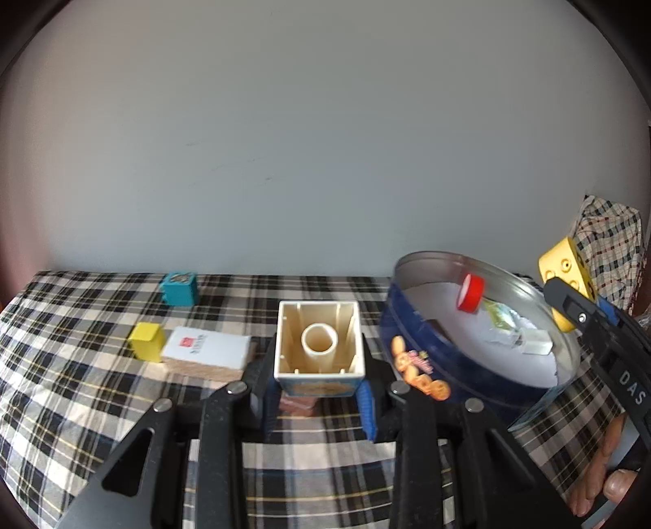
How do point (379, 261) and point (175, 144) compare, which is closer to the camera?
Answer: Point (175, 144)
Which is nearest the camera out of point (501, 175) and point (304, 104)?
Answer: Point (304, 104)
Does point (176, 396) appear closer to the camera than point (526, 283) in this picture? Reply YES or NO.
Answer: YES
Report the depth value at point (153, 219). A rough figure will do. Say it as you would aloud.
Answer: Thirty centimetres
